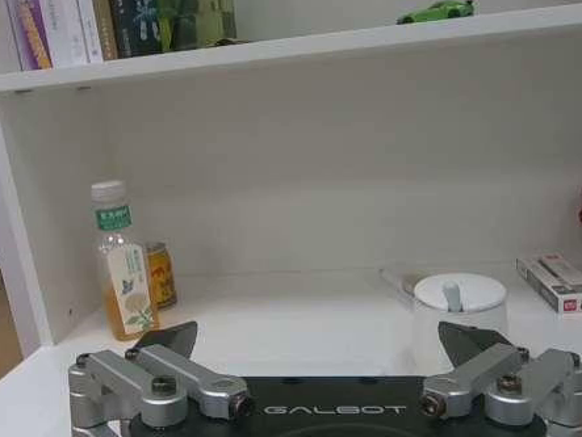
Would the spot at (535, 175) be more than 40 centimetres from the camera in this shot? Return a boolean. True
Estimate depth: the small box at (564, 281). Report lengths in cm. 64.8 centimetres.
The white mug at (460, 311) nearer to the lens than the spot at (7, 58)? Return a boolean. True
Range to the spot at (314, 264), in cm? Roughly 84.2 centimetres.
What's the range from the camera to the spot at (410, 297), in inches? Depth: 26.7 inches.
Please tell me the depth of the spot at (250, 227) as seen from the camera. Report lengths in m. 0.843 metres or so.
